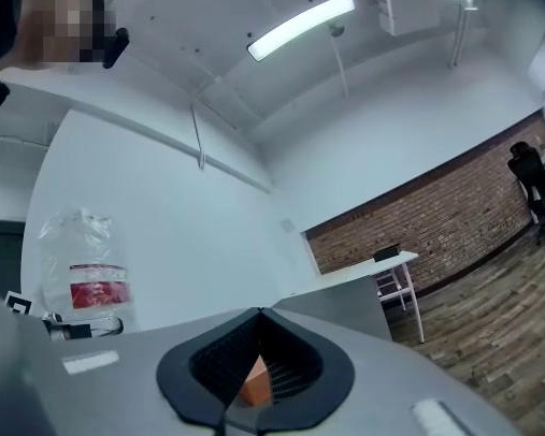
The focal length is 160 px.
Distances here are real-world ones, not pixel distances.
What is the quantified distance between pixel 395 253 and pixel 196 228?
1.57m

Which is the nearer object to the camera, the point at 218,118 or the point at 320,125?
the point at 218,118

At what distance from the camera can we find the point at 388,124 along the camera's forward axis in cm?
165.7

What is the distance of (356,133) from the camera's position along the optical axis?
1.86 metres

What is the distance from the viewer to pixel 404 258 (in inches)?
39.06

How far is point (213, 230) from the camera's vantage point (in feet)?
3.48

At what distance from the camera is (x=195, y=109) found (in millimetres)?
1455

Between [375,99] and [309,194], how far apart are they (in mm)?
1643

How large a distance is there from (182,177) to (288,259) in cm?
133.6

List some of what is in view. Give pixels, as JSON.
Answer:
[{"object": "orange box", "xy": [255, 384]}]

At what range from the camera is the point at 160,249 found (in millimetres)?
690

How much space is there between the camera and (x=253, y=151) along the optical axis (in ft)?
7.42

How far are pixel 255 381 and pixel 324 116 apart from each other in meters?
2.69

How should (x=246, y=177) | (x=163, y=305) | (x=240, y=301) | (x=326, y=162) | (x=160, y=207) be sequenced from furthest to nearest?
(x=326, y=162)
(x=246, y=177)
(x=240, y=301)
(x=160, y=207)
(x=163, y=305)

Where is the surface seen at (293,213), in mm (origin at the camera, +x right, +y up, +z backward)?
(290, 67, -2175)

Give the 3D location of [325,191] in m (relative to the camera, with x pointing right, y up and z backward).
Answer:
(0.663, 0.337, -1.999)

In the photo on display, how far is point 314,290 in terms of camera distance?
3.955 ft

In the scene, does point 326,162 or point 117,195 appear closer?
point 117,195
